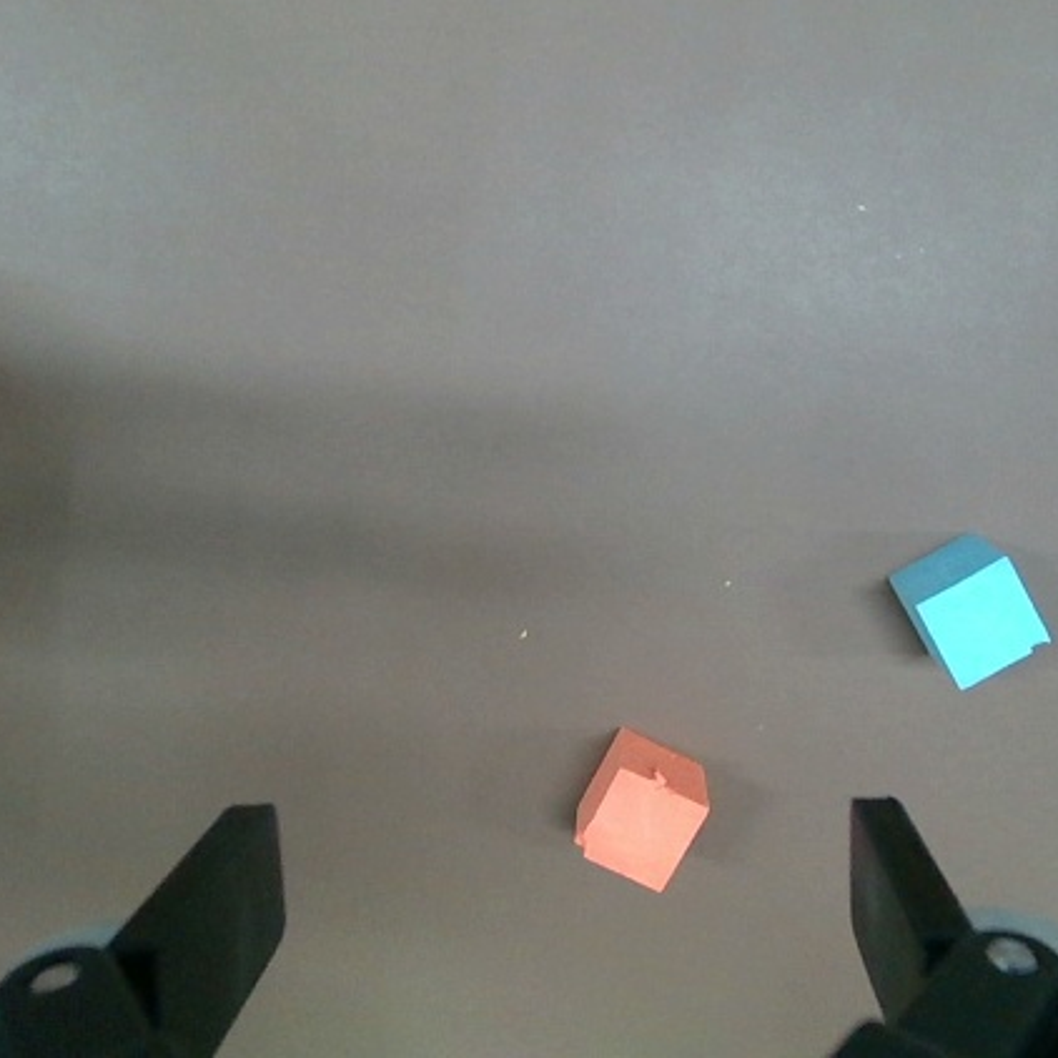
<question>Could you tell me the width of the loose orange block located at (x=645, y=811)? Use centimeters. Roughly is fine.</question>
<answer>Probably around 7 centimeters.</answer>
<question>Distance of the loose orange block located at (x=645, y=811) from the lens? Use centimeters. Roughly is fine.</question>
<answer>Looks like 57 centimeters.</answer>
